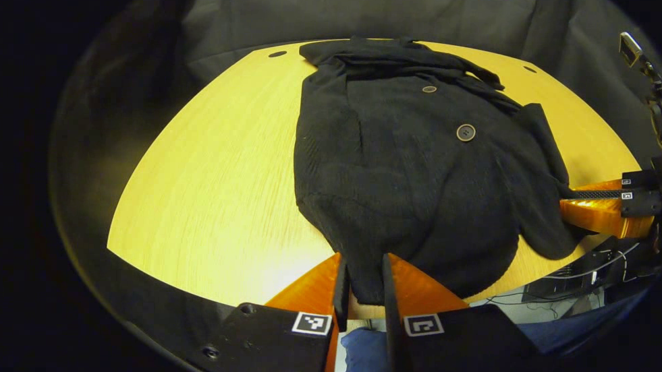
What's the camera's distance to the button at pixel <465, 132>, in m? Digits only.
0.181
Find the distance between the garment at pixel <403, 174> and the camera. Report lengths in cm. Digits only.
16.2
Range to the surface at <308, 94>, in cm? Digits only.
27.4
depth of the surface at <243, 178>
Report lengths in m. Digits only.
0.202
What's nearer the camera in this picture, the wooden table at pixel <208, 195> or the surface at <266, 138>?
wooden table at pixel <208, 195>
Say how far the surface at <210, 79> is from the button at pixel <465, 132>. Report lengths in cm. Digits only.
100.7
